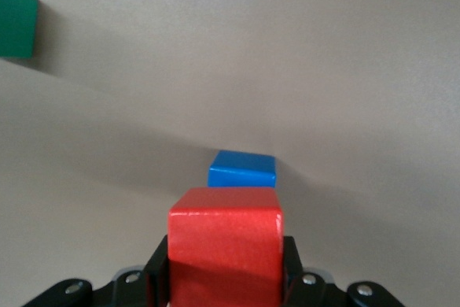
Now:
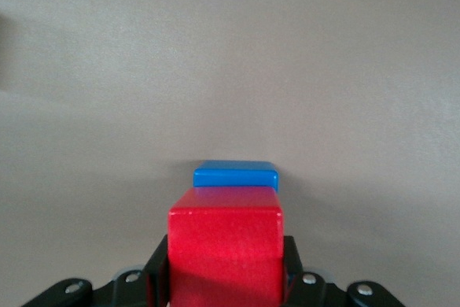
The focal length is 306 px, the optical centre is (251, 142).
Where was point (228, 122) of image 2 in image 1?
[241, 114]
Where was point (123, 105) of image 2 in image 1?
[155, 94]
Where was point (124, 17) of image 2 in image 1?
[157, 17]
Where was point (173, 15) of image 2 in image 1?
[199, 17]
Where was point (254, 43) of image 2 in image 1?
[268, 47]
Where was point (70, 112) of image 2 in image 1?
[112, 97]
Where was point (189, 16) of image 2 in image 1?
[213, 19]
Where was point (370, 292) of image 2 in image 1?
on the gripper
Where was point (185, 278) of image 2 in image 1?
moved
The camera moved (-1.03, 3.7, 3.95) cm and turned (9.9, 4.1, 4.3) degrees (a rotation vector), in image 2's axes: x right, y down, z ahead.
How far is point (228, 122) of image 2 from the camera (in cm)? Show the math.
Same point in image 1: (241, 114)
Lens distortion: small
Without the rotation = (241, 114) rotated by (-9.9, -4.1, -4.3) degrees = (219, 169)
Shift in y = 169 − 122 = 47 px
Pixels from centre = 169 − 142 = 27 px
Depth = (focal length × move down − pixels from centre × move ahead) ÷ shift = (306 × 3.7 − 27 × 3.95) ÷ 47 = (1132.2 − 106.65) ÷ 47 = 1025.55 ÷ 47 = 21.8 cm
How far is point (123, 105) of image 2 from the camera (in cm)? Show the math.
Same point in image 1: (155, 94)
Lens distortion: small
Without the rotation = (155, 94) rotated by (-9.9, -4.1, -4.3) degrees = (130, 155)
Shift in y = 155 − 105 = 50 px
Pixels from centre = 155 − 142 = 13 px
Depth = (focal length × move down − pixels from centre × move ahead) ÷ shift = (306 × 3.7 − 13 × 3.95) ÷ 50 = (1132.2 − 51.35) ÷ 50 = 1080.85 ÷ 50 = 21.6 cm
